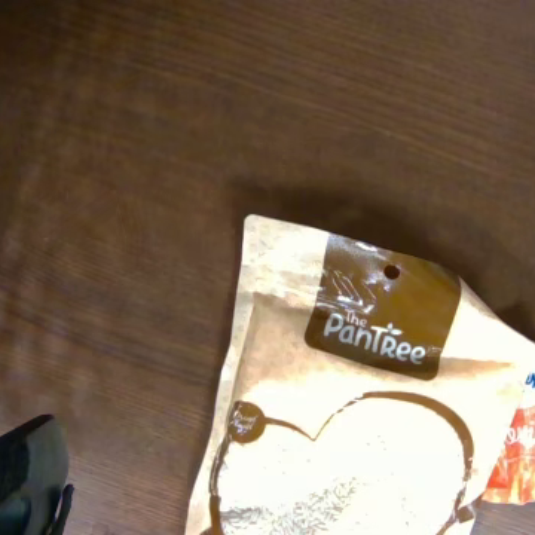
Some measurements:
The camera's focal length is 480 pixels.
- How far from the tips of my gripper is the PanTree bag at (376, 364) in centimetres?
- Approximately 15.8 centimetres.
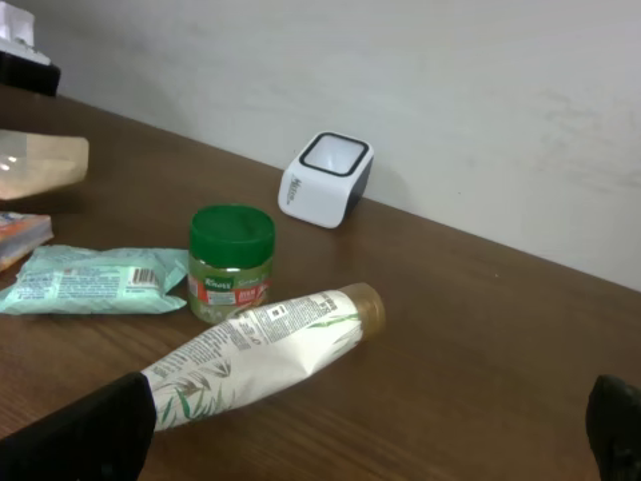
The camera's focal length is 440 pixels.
- How far from the tips of my gripper is the tube in centimetres?
- Approximately 22.0 centimetres.
